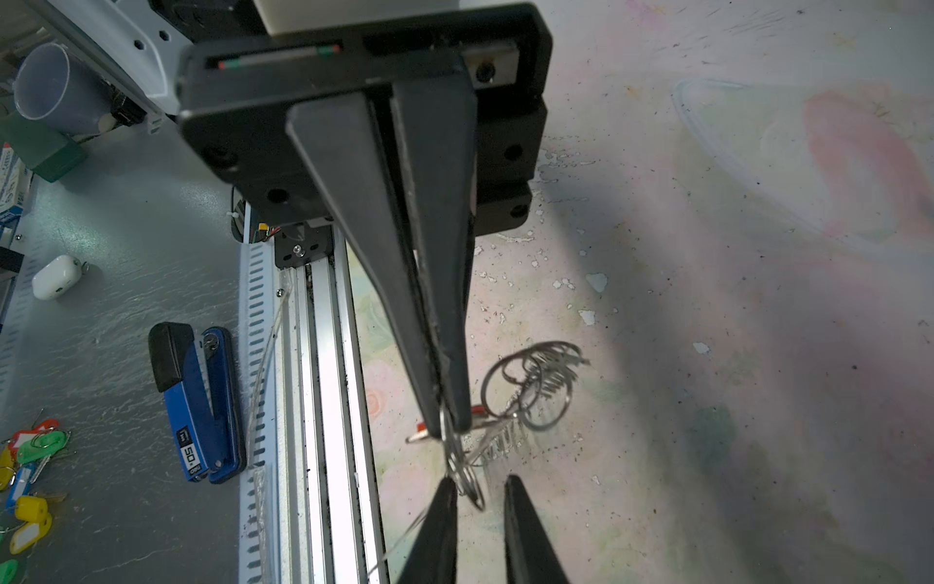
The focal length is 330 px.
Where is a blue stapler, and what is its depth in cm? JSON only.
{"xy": [195, 399], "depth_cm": 31.5}
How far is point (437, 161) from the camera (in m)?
0.08
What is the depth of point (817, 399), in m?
0.26
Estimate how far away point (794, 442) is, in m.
0.25
